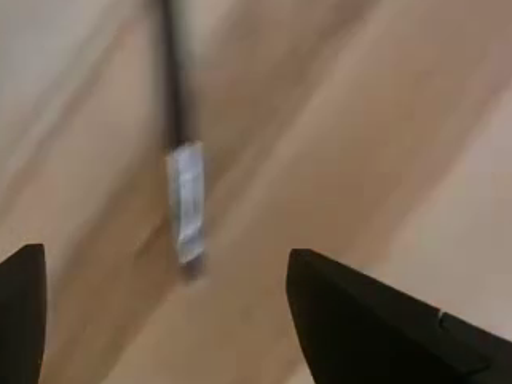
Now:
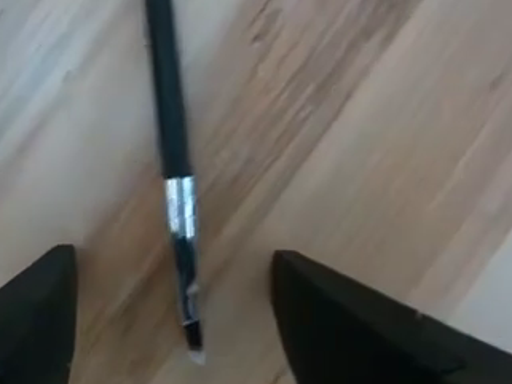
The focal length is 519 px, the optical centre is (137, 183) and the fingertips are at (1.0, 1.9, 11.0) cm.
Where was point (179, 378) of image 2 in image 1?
[181, 307]
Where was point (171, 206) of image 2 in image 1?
[170, 176]
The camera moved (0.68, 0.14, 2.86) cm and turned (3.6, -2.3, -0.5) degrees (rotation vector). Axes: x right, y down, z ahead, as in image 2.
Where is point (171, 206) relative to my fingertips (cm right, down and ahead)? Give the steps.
Match in image 1: (170, 176)
Lens distortion: small
With the camera's turn undone = (170, 176) rotated by (-3.6, 2.3, 0.5) degrees = (191, 209)
Parallax in x = 191 - 171 = 20 px
Pixels from centre = 191 - 137 = 54 px
Depth = (focal length * move right - pixels from centre * move ahead) / parallax = (519 * 0.68 - 54 * 2.86) / 20 = (352.92 - 154.44) / 20 = 198.48 / 20 = 9.9 cm
Right of the camera = (x - centre x) * depth / focal length = (171 - 137) * 9.9 / 519 = 0.6 cm
Down from the camera = (y - centre y) * depth / focal length = (206 - 183) * 9.9 / 519 = 0.4 cm
From the fingertips = (right, down, depth) - fingertips = (0.6, 0.4, 9.9) - (1.0, 1.9, 11.0) = (-0.4, -1.5, -1.1) cm
Would the fingertips close on that exact spot? maybe
